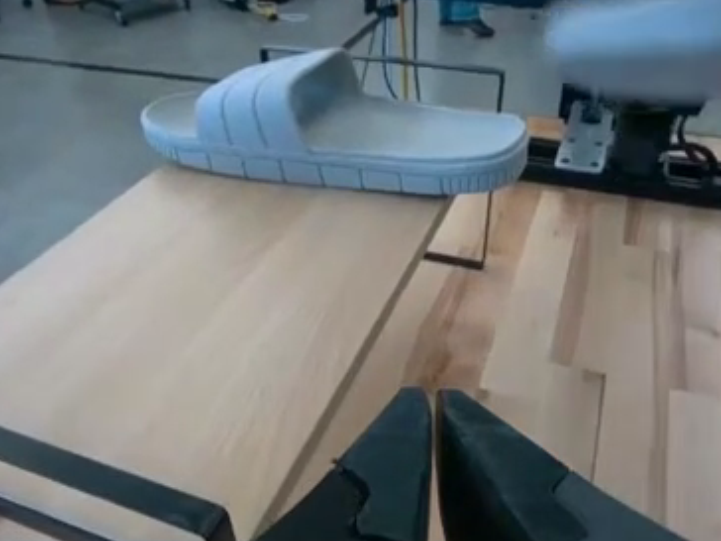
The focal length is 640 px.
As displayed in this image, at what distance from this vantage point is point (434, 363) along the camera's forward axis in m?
0.51

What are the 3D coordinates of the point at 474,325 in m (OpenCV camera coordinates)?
(0.096, 0.047, 0.539)

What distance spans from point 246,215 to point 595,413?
28.2 cm

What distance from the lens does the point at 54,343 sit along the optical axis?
1.044ft

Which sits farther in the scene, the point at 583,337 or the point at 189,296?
the point at 583,337

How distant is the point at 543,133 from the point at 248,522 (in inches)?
27.79

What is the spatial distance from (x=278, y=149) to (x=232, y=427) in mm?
202

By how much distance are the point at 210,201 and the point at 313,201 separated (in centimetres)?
6.9

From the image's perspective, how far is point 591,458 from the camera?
42.3 centimetres

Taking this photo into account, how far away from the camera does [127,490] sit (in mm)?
202

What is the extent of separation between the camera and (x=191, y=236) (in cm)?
39.4

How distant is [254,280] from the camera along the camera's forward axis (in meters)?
0.36

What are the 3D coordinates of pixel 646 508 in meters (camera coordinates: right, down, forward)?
(0.180, 0.149, 0.390)

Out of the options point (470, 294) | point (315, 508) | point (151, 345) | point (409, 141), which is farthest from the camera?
point (470, 294)

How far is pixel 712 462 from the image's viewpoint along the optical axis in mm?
415

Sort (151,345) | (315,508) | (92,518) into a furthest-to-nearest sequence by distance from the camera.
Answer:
(151,345)
(92,518)
(315,508)

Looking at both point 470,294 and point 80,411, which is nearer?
point 80,411

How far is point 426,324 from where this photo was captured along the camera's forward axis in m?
0.54

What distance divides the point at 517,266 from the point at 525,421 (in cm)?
19.3

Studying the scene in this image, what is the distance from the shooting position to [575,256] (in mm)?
617

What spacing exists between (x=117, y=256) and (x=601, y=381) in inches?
13.93

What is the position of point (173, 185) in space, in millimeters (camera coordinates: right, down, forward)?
(-128, -58, 445)

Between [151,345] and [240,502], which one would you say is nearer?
[240,502]
